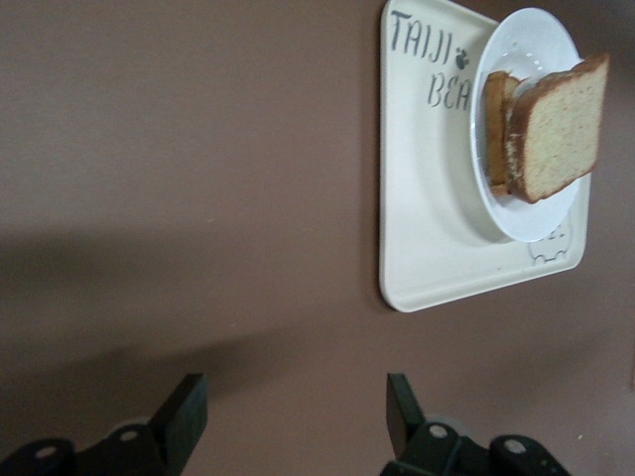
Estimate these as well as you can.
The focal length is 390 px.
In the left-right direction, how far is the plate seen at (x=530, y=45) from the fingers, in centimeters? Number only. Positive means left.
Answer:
-21.4
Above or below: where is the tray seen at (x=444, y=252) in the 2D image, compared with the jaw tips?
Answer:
above
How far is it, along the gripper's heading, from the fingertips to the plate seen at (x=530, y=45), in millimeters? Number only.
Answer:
228
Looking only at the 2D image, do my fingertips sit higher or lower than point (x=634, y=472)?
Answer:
higher
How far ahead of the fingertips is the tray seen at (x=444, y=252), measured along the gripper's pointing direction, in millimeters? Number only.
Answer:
202
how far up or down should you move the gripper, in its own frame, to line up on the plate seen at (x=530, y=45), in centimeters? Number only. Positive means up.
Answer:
23.6
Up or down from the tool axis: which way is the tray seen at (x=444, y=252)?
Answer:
up
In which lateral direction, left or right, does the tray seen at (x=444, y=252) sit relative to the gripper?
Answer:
right
